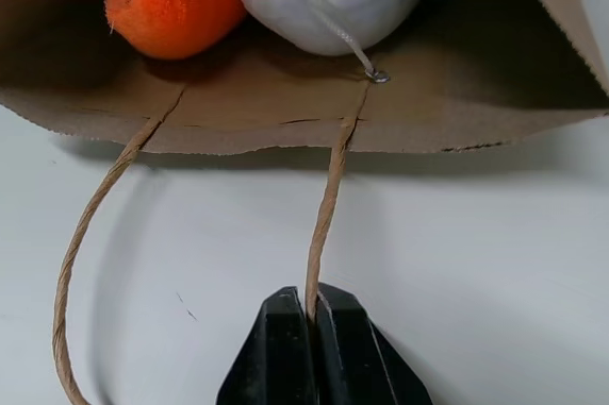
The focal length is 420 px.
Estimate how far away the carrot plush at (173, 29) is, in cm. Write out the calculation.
Real span ~ 3.7 cm
Endpoints: (115, 29), (230, 29)
Span in pixels = 230 - 115 = 115 px
Distance = focal length * real span / span in pixels = 420 * 3.7 / 115 = 13.5 cm
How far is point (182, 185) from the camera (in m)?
0.139
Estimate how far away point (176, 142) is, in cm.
13.0
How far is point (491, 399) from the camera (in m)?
0.090
